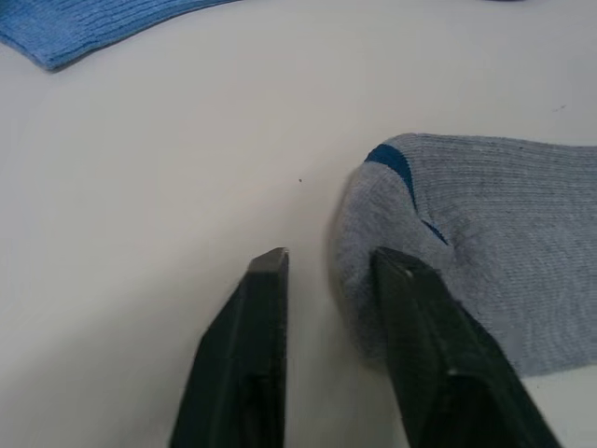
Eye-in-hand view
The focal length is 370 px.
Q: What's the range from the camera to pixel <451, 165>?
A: 11.9 cm.
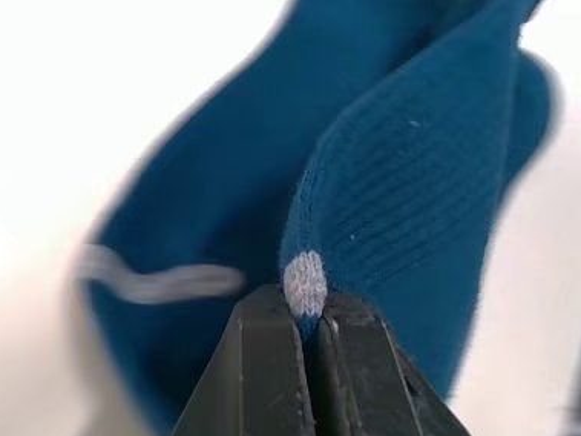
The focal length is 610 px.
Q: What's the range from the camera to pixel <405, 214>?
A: 12.0 cm.
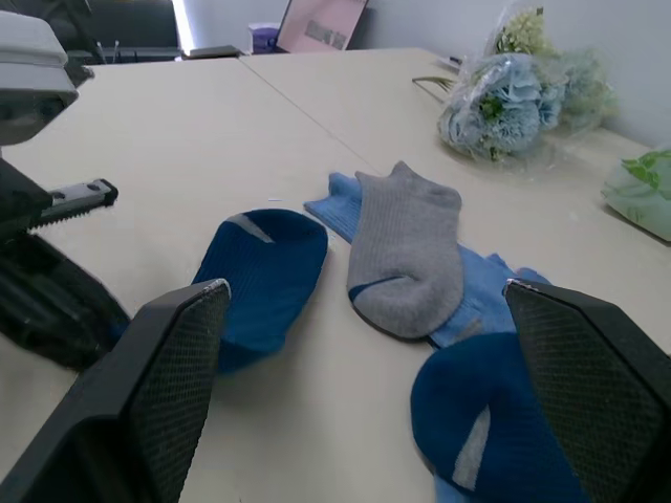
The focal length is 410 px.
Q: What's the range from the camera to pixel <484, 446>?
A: 18.5 cm.
